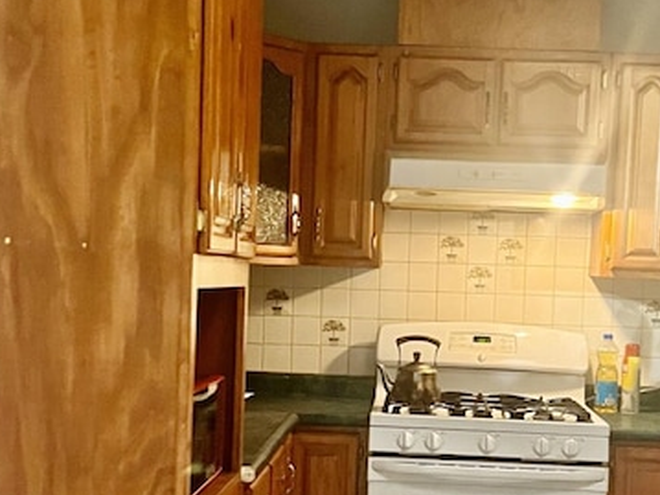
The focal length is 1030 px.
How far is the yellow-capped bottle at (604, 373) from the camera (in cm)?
366.2
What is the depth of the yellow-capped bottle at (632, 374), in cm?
367.8
